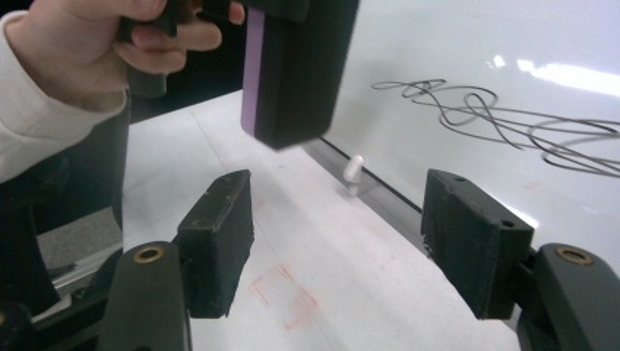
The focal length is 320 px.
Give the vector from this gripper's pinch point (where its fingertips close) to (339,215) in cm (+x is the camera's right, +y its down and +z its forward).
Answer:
(1.6, 2.6, 14.3)

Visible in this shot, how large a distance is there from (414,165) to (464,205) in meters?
0.143

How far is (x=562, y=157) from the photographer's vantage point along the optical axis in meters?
0.154

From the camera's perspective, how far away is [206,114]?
1.504ft

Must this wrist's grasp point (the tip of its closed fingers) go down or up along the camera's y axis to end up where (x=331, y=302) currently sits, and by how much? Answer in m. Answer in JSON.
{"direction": "down", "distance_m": 0.072}

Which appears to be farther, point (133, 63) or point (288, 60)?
point (133, 63)

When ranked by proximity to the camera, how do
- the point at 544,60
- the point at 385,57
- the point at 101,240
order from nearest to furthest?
the point at 544,60
the point at 385,57
the point at 101,240

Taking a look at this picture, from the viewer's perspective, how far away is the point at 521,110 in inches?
6.82

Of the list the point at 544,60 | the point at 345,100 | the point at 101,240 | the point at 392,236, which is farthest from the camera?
the point at 101,240

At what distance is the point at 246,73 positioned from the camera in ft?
0.534

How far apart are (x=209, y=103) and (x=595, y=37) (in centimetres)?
44.9

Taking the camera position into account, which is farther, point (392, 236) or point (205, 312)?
point (392, 236)

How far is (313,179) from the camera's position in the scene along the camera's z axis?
0.300 meters

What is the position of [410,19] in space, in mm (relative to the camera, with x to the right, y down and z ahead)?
(79, -122, 248)

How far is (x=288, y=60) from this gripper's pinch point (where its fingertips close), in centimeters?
7.1

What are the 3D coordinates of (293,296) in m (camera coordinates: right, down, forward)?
(-0.010, 0.078, 0.205)

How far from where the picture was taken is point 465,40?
208mm

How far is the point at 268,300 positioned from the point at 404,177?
0.405 feet

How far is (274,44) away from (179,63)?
0.089 meters

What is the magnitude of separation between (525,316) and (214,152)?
343mm

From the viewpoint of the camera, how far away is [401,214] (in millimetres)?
245

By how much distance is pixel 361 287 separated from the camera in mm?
202

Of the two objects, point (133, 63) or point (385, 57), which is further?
point (385, 57)

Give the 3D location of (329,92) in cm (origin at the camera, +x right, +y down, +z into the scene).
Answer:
(1.1, -4.3, 16.8)

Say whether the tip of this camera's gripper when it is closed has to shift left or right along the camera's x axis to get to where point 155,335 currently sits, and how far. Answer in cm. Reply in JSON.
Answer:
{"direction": "left", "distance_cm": 3.2}

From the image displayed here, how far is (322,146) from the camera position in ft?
1.119
